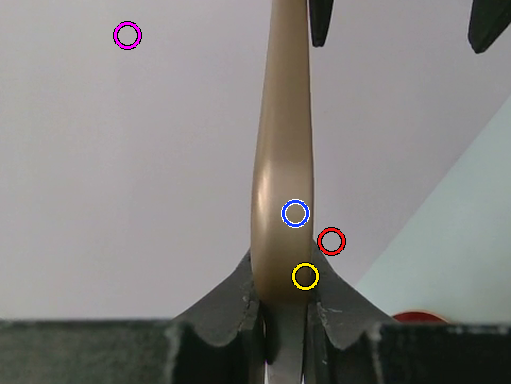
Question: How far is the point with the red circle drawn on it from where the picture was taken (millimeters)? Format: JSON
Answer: {"value_mm": 700}

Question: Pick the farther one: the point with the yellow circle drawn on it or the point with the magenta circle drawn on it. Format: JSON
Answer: {"value": "point with the magenta circle drawn on it"}

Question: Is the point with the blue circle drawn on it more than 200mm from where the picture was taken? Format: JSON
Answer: {"value": false}

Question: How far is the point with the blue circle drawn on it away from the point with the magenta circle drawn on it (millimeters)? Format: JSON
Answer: {"value_mm": 594}

